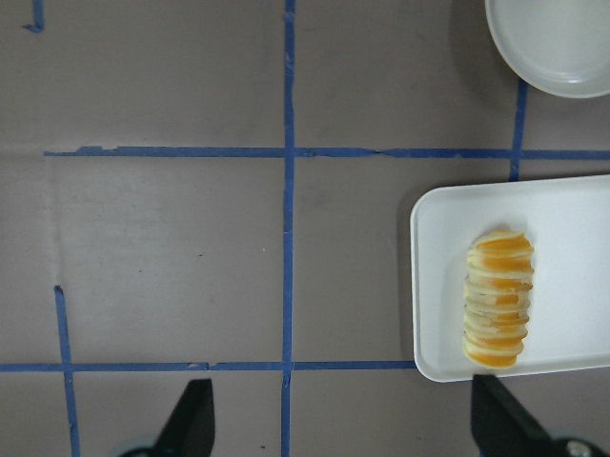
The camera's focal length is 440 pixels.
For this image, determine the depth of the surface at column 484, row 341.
18 inches, roughly.
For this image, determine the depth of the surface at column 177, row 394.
20 inches, roughly.
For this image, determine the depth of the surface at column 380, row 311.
19 inches, roughly.
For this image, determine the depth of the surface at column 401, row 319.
20 inches, roughly.
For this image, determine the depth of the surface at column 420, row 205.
18 inches, roughly.
